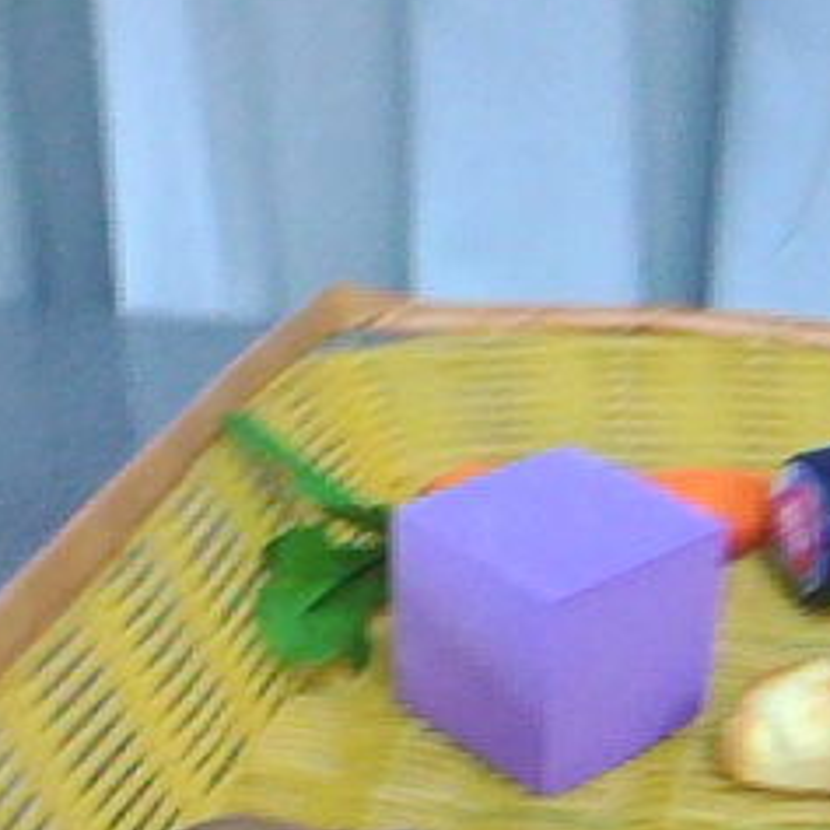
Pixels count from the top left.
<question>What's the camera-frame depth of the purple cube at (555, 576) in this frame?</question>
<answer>The purple cube at (555, 576) has a depth from the camera of 40.3 cm.</answer>
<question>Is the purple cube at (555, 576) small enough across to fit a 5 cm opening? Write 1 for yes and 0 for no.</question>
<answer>0</answer>
